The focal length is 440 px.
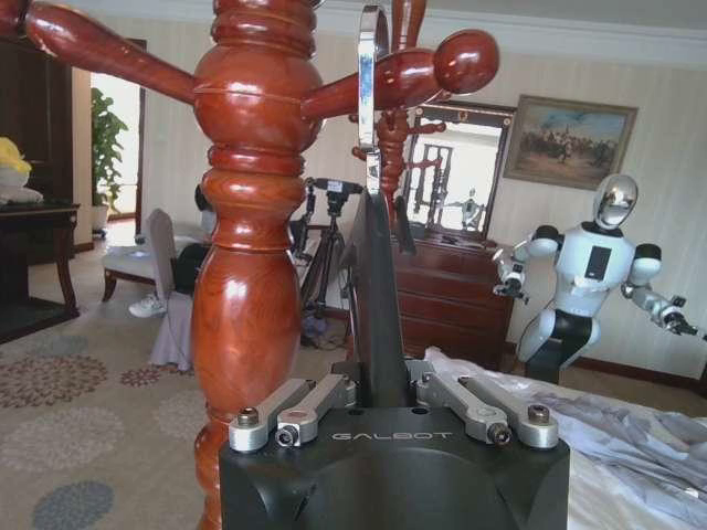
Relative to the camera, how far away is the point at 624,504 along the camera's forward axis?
3.484 feet

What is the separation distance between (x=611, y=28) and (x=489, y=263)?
183.5 centimetres

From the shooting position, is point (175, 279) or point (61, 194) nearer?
point (175, 279)

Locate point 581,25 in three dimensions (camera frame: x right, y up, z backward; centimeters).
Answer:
(158.0, 171.6, -302.6)

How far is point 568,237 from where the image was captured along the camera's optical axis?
187.9cm

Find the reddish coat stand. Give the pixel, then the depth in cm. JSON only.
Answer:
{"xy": [250, 277], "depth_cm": 30.1}

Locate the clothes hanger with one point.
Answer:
[378,297]

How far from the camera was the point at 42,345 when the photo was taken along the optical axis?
2618mm

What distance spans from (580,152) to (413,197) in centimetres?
125.8

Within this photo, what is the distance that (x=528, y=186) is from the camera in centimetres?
331.6

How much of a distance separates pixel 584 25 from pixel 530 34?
0.356 metres

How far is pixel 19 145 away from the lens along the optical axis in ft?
11.863

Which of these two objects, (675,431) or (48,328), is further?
(48,328)

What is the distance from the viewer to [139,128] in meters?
3.859

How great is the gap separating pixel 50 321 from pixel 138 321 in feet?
1.738

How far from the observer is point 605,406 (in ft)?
4.703

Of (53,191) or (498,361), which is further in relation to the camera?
(53,191)

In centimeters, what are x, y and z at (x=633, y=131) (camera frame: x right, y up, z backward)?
(199.4, 99.8, -310.5)

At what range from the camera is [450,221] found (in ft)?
11.312
